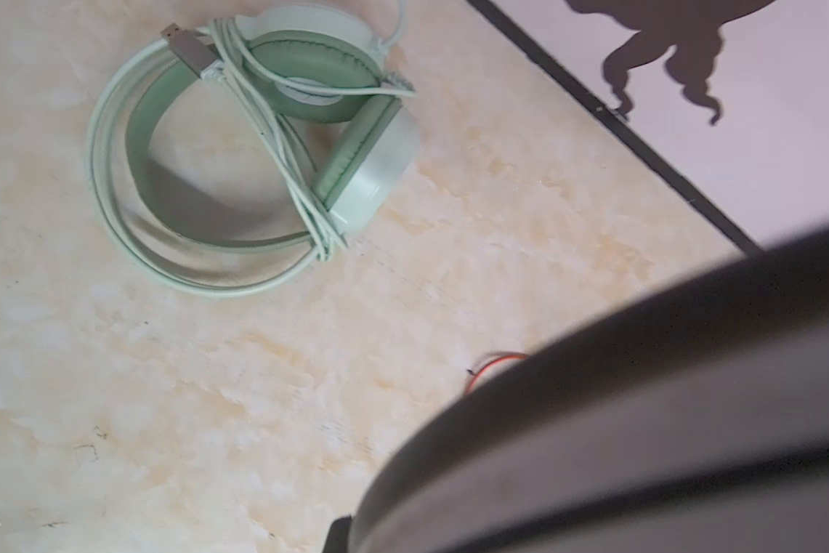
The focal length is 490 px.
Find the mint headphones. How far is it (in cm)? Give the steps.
Location: (296, 59)
Edges: (109, 232), (386, 54)
Apparent span = √((386 − 109)² + (232 − 54)²) = 329 px
Actual span ≈ 22.5 cm
Depth = focal length × actual span / apparent span = 490 × 22.5 / 329 = 33.5 cm
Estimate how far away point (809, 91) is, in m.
0.45
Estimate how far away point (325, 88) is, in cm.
32.5
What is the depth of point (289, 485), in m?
0.38
